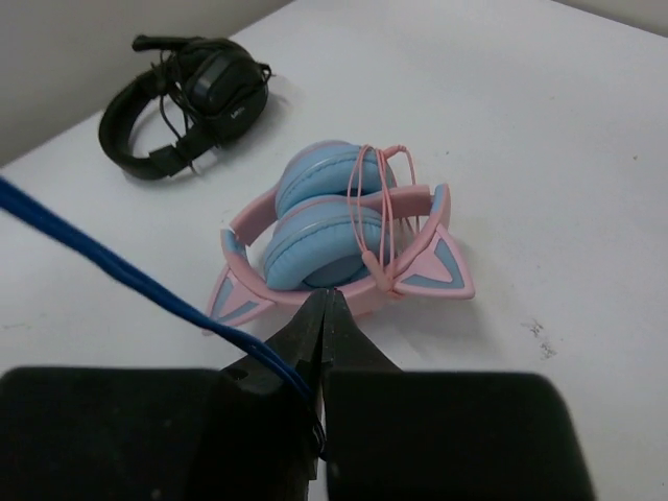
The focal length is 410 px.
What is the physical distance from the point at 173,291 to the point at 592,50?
0.446 m

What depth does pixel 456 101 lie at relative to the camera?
39.3cm

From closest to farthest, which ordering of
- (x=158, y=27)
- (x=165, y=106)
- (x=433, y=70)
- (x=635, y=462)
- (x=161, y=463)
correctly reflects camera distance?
(x=161, y=463) → (x=635, y=462) → (x=433, y=70) → (x=165, y=106) → (x=158, y=27)

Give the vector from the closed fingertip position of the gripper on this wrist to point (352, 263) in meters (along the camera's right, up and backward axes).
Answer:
(0.011, 0.009, -0.103)

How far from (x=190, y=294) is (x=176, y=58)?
256 mm

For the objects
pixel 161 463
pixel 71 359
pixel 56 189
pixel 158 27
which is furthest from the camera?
pixel 158 27

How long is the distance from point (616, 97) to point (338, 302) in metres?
0.358

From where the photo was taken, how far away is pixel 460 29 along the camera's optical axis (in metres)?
0.456

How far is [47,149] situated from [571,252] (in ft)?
1.927

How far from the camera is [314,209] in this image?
255mm

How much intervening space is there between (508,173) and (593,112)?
3.92 inches

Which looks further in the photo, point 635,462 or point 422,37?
point 422,37

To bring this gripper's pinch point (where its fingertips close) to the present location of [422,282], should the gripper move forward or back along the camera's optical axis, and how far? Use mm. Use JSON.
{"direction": "forward", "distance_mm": 89}

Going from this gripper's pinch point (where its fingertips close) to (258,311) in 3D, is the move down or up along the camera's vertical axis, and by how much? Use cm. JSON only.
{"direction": "down", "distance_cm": 2.2}

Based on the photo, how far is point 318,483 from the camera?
0.246ft

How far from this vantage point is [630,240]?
279mm

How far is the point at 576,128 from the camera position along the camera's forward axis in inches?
13.48

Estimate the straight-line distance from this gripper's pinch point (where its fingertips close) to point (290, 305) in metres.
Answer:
0.110

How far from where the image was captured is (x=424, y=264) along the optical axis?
0.799 feet

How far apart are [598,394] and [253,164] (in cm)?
33.7

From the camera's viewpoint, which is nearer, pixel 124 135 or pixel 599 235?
pixel 599 235

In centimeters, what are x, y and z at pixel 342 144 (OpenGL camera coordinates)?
(0.0, 7.2, -28.6)

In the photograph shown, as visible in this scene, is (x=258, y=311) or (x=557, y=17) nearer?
(x=258, y=311)

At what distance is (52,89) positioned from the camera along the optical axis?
20.79 inches

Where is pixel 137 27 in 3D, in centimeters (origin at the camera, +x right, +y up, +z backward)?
(-27.5, 29.4, -54.1)

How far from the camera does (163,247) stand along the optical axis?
37.0 cm

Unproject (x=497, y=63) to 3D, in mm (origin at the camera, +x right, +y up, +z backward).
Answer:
(156, 186, -410)
